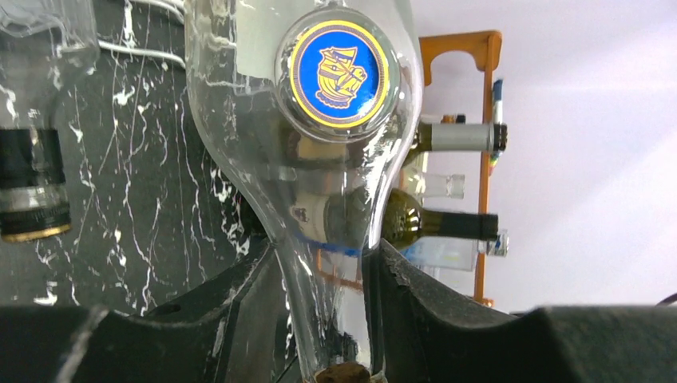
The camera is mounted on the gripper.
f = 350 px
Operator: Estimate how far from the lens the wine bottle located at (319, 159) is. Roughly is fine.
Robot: Depth: 11 cm.
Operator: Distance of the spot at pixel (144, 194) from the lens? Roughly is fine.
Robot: The camera is 30 cm from the spot at pixel (144, 194).
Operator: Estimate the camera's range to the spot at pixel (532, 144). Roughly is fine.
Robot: The camera is 79 cm from the spot at pixel (532, 144).
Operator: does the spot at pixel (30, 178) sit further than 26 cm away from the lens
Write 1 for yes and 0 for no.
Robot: 0
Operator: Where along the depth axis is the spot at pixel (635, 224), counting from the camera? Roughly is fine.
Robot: Close to 74 cm.
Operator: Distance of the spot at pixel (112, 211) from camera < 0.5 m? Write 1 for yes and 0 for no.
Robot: 1
